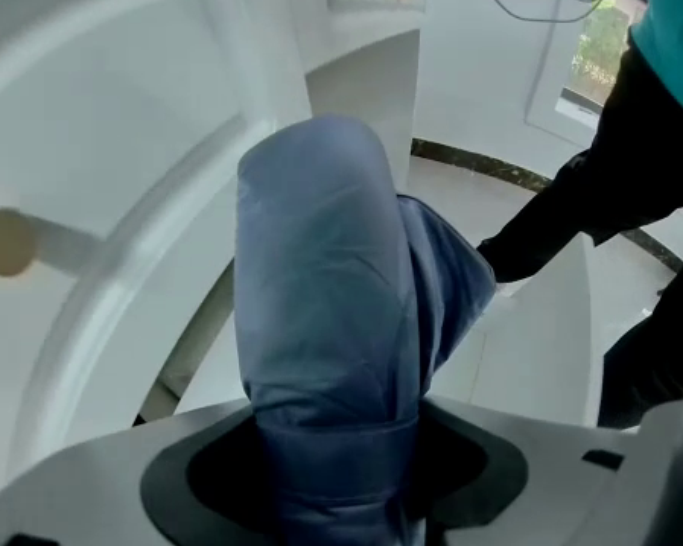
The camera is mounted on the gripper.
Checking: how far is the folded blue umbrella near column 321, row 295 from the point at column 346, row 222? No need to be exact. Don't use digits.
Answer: Twenty-nine millimetres
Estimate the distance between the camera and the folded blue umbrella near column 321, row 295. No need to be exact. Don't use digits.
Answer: Eighty-three millimetres
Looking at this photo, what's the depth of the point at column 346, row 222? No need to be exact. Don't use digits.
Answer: Eighty-six millimetres
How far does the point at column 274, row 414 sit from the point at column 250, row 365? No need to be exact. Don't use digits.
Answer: Twenty-two millimetres
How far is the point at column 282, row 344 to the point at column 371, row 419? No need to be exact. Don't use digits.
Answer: Forty-four millimetres
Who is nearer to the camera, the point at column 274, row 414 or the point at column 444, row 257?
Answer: The point at column 274, row 414
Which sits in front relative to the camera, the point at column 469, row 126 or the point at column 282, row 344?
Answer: The point at column 282, row 344
